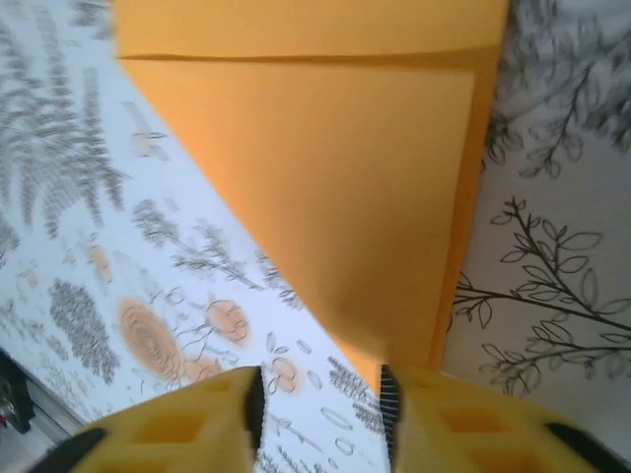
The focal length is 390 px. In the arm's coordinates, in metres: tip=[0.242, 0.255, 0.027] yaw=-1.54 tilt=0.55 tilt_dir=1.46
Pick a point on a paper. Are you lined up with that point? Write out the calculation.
Paper: at (325, 168)
Going straight down, the gripper lands at: (355, 343)
Error right in the picture ≈ -0.007 m
Error up in the picture ≈ 0.049 m
Picture right, in the arm's axes = (cos(yaw), sin(yaw)) = (cos(-1.54), sin(-1.54)) = (0.031, -1.000)
Picture up, in the arm's axes = (-sin(yaw), cos(yaw)) = (1.000, 0.031)
Move = error right · picture right + error up · picture up = -0.007 · (0.031, -1.000) + 0.049 · (1.000, 0.031) = (0.049, 0.009) m
Goal = tip + move = (0.242, 0.255) + (0.049, 0.009) = (0.291, 0.264) m
Distance to move = √(0.049² + 0.009²) = 0.050 m
Lined up (within 0.02 m)? 0.050 ≥ 0.02, so no
